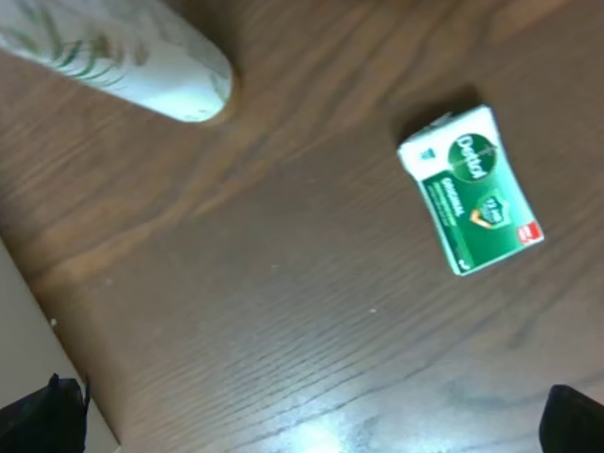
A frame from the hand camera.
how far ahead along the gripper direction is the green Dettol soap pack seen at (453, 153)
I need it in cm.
Still 19.3 cm.

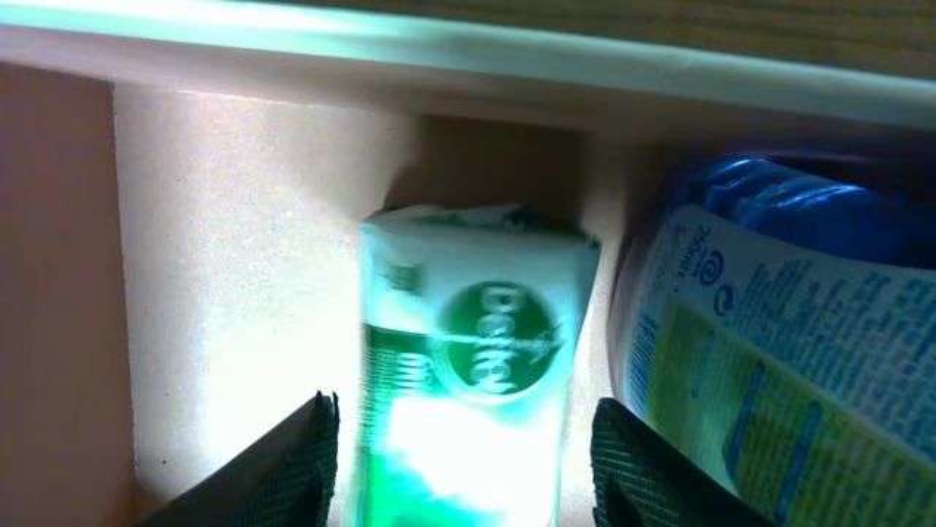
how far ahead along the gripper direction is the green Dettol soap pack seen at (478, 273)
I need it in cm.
Still 2.5 cm.

